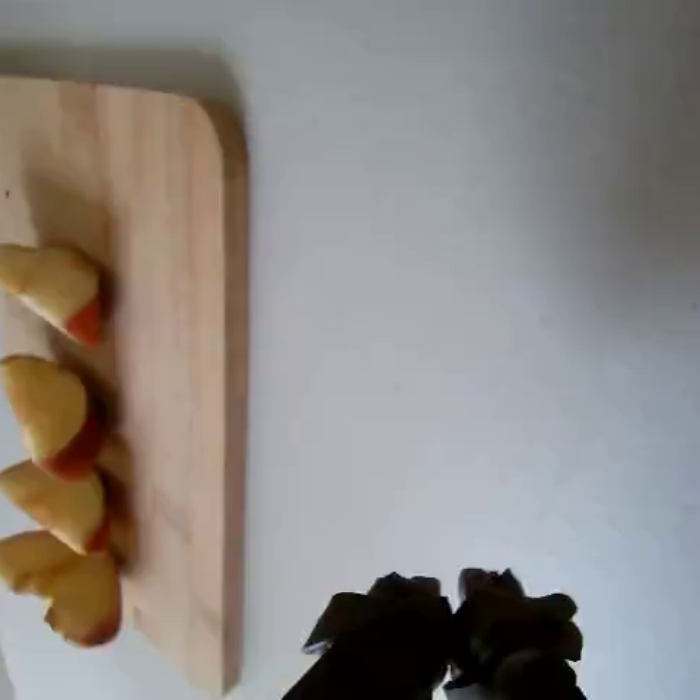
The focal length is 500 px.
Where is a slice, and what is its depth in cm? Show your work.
Position in the image: (54, 411)
Endpoints: (32, 356), (80, 477)
Span in pixels = √((80 − 32)² + (477 − 356)²) = 130 px
Real span ≈ 5.3 cm
Distance from the camera = focal length × real span / span in pixels = 500 × 5.3 / 130 = 20.4 cm
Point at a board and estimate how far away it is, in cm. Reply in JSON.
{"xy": [129, 175], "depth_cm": 16.6}
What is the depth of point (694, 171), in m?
0.089
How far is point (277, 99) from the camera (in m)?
0.132
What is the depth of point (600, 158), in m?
0.096
